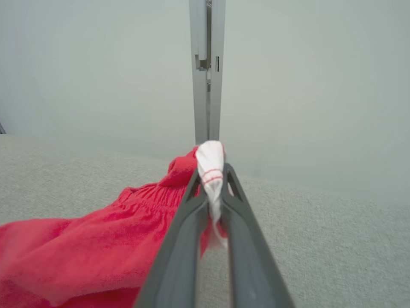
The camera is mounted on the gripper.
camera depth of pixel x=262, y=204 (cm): 29.4
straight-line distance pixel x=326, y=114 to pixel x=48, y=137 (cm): 101.2
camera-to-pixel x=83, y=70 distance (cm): 64.9
